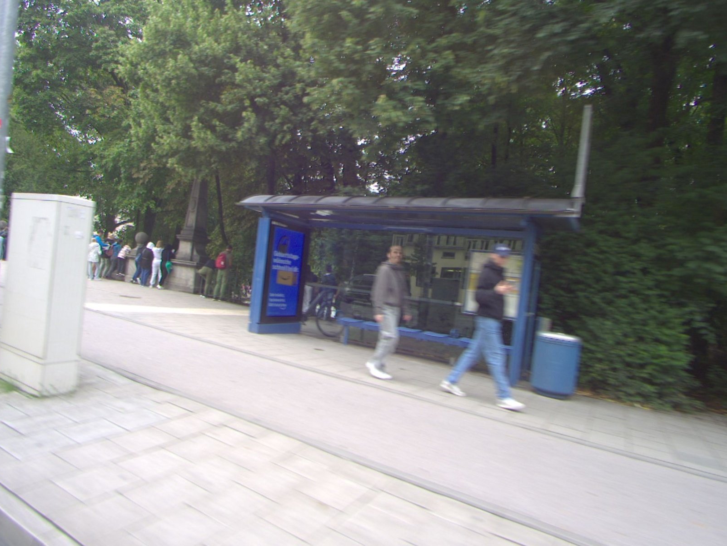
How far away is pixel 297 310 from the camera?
9.27 meters

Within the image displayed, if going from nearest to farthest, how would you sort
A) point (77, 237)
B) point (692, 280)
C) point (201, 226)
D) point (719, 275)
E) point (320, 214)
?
1. point (77, 237)
2. point (719, 275)
3. point (692, 280)
4. point (320, 214)
5. point (201, 226)

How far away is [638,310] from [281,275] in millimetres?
6004

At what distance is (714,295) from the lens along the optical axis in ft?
24.5

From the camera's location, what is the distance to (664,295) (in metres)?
6.92

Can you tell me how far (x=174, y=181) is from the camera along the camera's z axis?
17.2 metres

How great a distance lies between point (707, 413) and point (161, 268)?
1535 cm

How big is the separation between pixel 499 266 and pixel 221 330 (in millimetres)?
5010

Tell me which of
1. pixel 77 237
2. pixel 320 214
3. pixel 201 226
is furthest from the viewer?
pixel 201 226

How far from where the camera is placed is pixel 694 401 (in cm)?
661

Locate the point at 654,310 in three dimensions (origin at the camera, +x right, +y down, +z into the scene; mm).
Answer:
(4161, 525, 6590)

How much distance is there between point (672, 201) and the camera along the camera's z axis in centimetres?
689

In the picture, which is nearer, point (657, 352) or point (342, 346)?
point (657, 352)

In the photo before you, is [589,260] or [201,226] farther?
[201,226]

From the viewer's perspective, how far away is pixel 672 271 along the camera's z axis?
23.4 ft

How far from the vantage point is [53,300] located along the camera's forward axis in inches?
144

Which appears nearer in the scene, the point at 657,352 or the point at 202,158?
the point at 657,352

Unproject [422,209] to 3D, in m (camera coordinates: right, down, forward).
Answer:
(0.86, -0.90, 6.65)

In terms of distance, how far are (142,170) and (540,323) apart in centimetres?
1505

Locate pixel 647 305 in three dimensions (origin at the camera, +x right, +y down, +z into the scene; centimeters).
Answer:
(416, 45, 674)

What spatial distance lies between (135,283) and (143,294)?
325cm

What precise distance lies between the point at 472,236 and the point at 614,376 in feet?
10.5

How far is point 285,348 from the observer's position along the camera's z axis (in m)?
6.96
